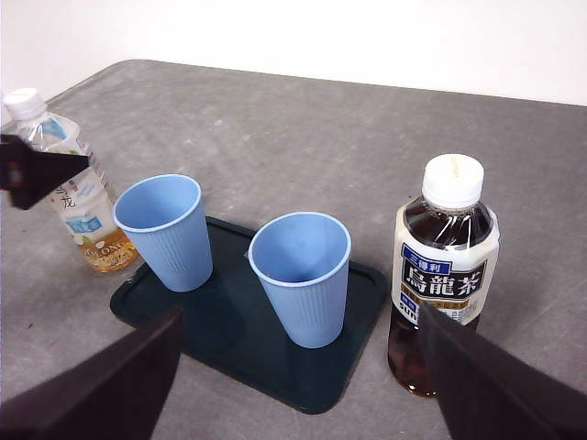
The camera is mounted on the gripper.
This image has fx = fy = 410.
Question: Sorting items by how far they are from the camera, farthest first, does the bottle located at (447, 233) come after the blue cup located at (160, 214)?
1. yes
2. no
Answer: 1

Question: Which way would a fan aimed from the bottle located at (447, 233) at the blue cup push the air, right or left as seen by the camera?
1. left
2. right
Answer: 1

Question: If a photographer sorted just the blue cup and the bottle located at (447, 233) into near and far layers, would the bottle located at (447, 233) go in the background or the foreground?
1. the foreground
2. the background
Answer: 1

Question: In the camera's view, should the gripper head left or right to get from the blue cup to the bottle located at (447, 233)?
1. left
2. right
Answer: 2

